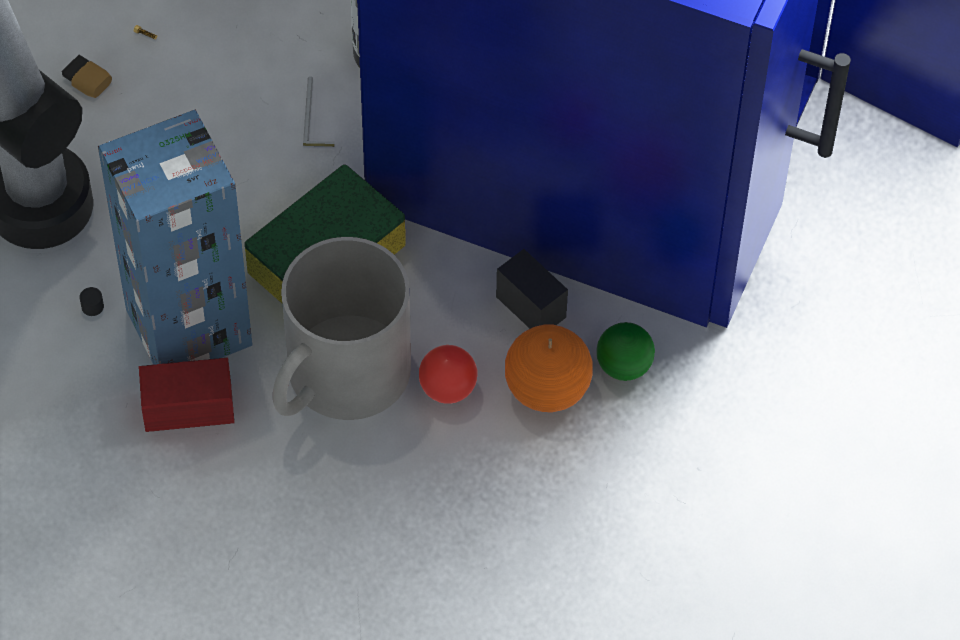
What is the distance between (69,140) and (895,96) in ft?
2.080

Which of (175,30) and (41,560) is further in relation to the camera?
(175,30)

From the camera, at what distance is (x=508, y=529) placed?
206.7cm

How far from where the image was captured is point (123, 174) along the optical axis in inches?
77.53

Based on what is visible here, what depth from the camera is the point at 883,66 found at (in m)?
2.221

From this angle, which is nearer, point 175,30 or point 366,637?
point 366,637

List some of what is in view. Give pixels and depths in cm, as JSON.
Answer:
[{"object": "box", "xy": [177, 241], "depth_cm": 199.1}, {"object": "mug", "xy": [344, 308], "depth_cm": 214.7}]

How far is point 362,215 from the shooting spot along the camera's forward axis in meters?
2.159

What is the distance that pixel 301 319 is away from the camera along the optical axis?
2125mm

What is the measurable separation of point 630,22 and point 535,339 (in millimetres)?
286

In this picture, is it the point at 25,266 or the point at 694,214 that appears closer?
the point at 694,214

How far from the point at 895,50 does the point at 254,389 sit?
1.799 feet

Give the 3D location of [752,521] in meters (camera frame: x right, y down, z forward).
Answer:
(0.195, 0.144, 2.072)

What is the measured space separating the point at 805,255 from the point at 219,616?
52.6 centimetres

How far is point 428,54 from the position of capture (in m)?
2.019

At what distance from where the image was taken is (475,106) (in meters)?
2.047

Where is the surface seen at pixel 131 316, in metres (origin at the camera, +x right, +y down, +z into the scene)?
(-0.258, -0.003, 2.146)

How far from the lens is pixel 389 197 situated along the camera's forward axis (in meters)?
2.191
